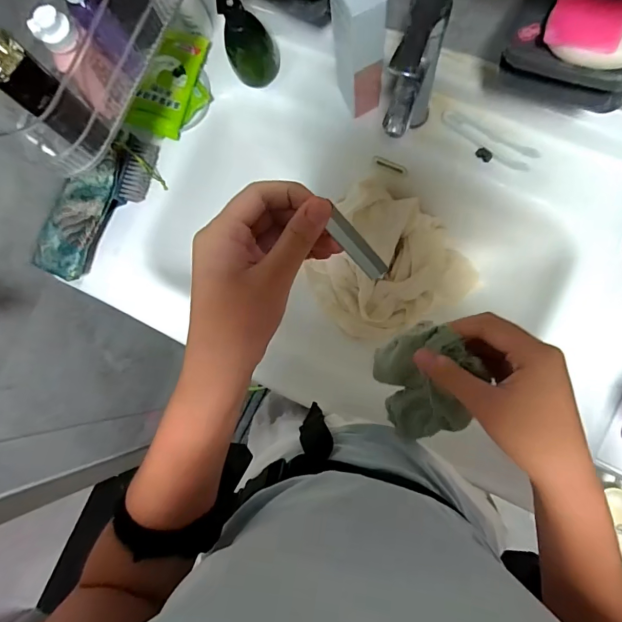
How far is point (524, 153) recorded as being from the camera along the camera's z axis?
0.55 m

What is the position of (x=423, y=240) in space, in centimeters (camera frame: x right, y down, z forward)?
(17.1, -10.6, 61.9)

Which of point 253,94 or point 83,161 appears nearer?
point 83,161

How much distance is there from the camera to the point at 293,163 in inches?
25.80

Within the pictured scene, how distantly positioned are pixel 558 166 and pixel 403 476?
44.8cm

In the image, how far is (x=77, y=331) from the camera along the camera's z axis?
0.72 metres

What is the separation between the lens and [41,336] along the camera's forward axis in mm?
663

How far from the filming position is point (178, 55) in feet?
2.05

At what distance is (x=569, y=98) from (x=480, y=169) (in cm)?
15.9

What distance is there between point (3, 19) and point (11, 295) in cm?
33.4

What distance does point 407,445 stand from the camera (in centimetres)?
40.0

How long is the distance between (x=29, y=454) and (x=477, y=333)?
0.83 metres

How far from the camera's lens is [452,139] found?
1.935ft

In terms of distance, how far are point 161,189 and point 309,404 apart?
15.61 inches

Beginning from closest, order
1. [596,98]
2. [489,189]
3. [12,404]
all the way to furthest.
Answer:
[596,98], [489,189], [12,404]

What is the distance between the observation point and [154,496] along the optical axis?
0.26 meters

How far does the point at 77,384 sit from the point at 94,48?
0.56 metres

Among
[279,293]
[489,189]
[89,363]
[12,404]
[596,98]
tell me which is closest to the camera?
[279,293]

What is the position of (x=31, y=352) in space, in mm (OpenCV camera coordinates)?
(-446, 68, 657)

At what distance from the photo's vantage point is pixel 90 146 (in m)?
0.45

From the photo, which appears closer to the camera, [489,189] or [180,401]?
[180,401]

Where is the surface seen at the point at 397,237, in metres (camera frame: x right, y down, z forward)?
(0.132, -0.111, 0.622)
